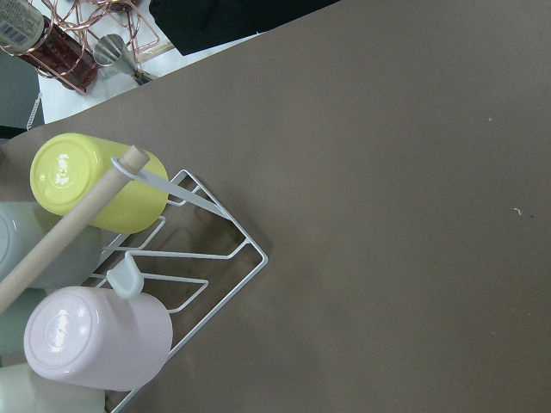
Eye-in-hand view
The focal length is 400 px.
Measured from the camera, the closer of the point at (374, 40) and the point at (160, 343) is the point at (160, 343).
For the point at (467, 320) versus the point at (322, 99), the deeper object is the point at (322, 99).
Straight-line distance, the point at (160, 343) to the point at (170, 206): 16.4 centimeters.
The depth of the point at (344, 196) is 38.3 centimeters.
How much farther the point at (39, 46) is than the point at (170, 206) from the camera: 8.0 centimeters.
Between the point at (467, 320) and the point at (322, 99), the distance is 24.5 centimeters.
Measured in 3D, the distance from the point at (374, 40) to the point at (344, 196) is 16.3 centimeters.
